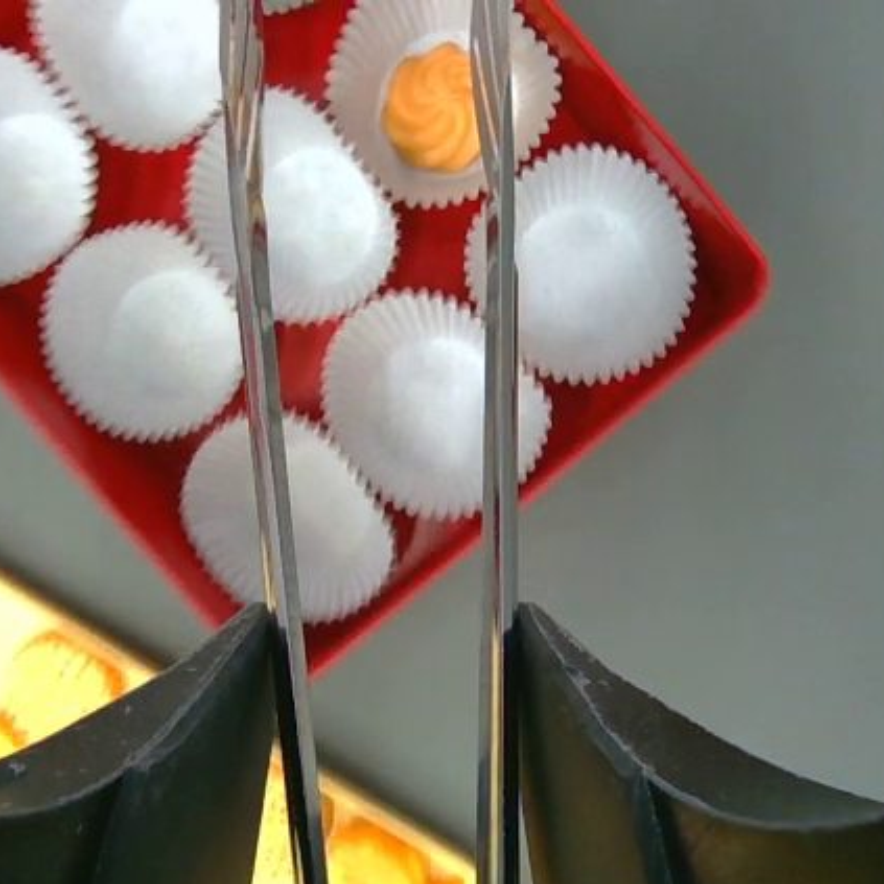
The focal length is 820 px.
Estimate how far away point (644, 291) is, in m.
0.260
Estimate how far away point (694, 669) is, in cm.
30.4
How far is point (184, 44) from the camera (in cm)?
26.5
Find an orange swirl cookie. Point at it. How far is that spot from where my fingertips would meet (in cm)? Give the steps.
Where the fingertips would meet: pixel (392, 620), depth ≈ 14.9 cm
Orange swirl cookie: pixel (435, 105), depth ≈ 26.6 cm
Ahead = object depth − fingertip depth = 26.6 − 14.9 = 11.7 cm
Right of the fingertips ≈ 1.1 cm
Down from the fingertips ≈ -15.2 cm
Distance = √(ahead² + right² + down²) = √(11.7² + 1.1² + (-15.2)²) = 19.2 cm
